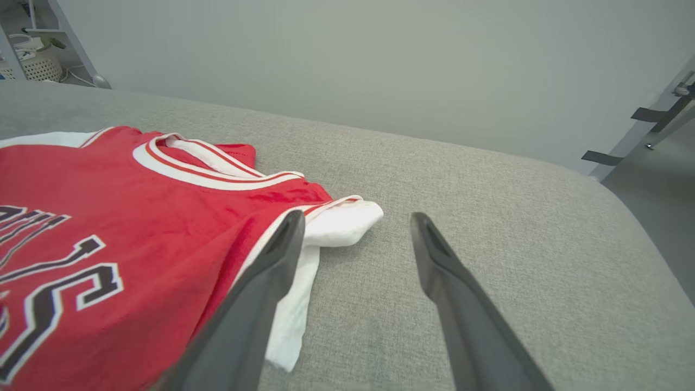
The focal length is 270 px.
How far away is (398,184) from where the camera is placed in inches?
10.55

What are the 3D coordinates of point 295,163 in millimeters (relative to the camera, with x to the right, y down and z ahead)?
(-53, -32, 278)

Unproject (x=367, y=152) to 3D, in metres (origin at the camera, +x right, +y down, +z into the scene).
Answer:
(0.024, -0.048, 0.310)

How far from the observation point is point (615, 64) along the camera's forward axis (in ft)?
1.206

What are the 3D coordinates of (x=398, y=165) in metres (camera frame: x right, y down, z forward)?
(0.057, -0.031, 0.294)

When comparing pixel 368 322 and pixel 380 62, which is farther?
pixel 380 62

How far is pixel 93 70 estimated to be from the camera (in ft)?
2.173

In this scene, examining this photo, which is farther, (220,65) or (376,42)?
(220,65)

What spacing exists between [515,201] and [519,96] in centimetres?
26.8

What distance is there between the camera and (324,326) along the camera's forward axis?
16.8 centimetres

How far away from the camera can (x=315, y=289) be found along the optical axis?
183 millimetres

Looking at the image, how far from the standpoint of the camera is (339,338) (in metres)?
0.163

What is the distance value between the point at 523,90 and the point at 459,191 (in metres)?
0.290

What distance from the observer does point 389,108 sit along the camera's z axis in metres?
0.516

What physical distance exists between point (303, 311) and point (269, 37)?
491mm

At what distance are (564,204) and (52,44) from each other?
1.851 meters

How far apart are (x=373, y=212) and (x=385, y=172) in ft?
0.321

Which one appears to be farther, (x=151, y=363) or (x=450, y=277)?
(x=151, y=363)

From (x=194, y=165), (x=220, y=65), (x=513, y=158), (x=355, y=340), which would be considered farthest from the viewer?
(x=220, y=65)

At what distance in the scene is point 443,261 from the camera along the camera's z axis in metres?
0.080

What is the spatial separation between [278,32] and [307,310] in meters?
0.480

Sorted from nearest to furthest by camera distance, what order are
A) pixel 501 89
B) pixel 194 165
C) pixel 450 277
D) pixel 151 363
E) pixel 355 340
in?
1. pixel 450 277
2. pixel 151 363
3. pixel 355 340
4. pixel 194 165
5. pixel 501 89

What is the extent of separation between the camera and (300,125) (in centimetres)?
35.3
